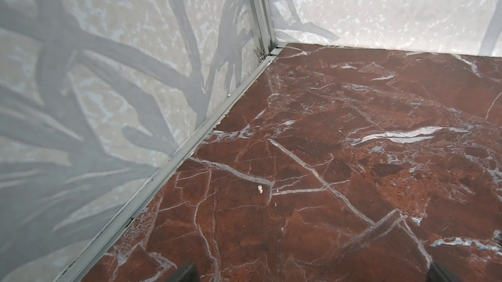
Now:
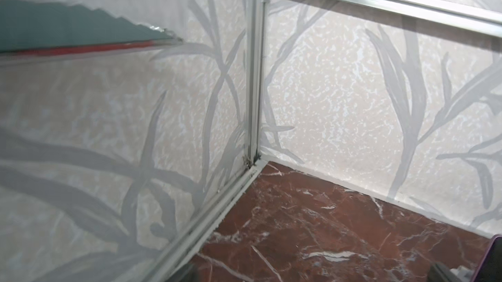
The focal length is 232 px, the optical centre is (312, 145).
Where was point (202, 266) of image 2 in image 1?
[196, 172]
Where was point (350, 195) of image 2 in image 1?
[417, 58]
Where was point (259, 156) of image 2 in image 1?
[276, 45]
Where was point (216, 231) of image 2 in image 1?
[217, 129]
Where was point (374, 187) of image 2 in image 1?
[454, 45]
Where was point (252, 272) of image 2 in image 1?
[272, 172]
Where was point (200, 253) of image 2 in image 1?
[194, 157]
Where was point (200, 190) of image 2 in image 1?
[198, 89]
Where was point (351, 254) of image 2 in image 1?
[436, 129]
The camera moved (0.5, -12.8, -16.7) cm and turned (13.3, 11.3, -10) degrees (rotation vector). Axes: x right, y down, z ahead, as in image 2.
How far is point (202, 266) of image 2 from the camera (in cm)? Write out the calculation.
Same point in image 1: (196, 172)
Lens distortion: small, but non-square pixels can throw off triangulation
Estimated depth ≈ 36.8 cm
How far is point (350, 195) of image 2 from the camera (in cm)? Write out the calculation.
Same point in image 1: (417, 58)
Lens distortion: small, but non-square pixels can throw off triangulation
Estimated depth ≈ 56.3 cm
